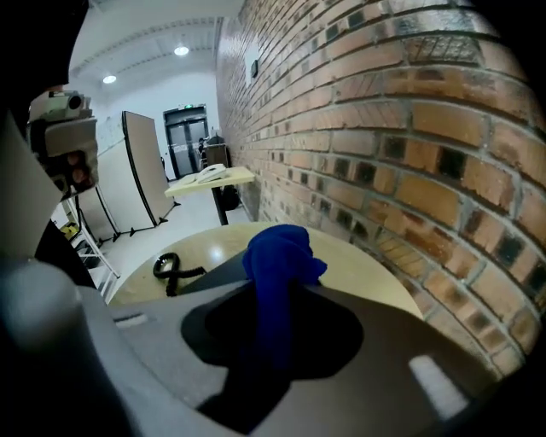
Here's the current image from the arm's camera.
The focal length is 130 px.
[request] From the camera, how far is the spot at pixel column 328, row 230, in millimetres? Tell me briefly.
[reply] 389 mm from the camera.
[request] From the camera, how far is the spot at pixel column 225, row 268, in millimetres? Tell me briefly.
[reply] 167 mm from the camera.
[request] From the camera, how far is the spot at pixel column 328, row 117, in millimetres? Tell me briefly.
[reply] 264 mm from the camera.
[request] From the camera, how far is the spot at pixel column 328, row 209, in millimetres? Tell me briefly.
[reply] 367 mm from the camera.
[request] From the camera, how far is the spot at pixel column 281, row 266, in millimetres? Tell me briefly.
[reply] 99 mm from the camera.
